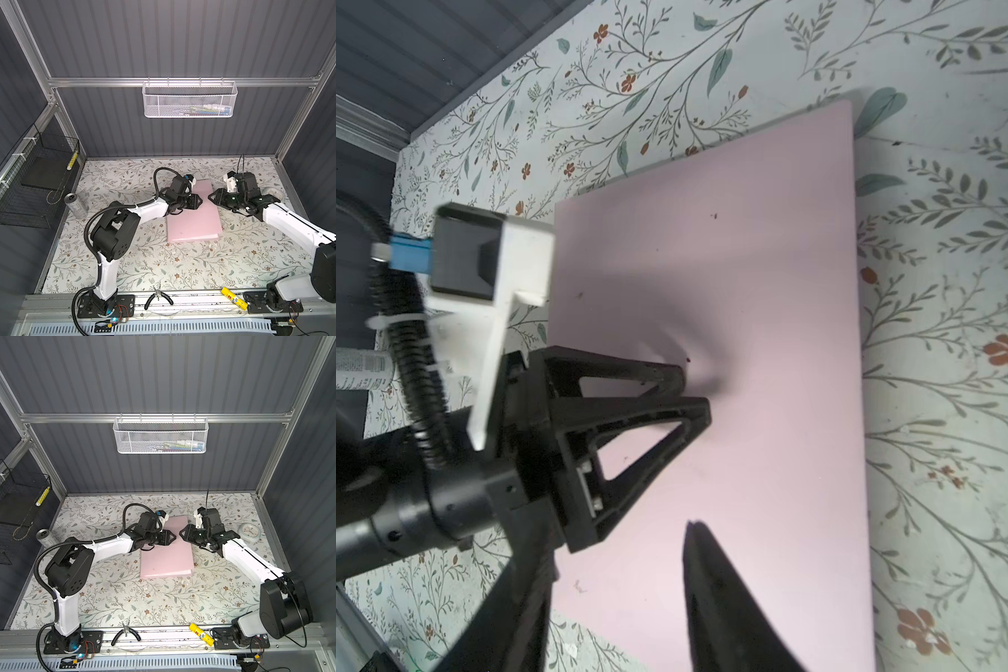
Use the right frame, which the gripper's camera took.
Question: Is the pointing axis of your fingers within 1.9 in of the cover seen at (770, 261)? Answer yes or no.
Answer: no

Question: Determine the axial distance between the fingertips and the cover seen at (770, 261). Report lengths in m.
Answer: 0.15

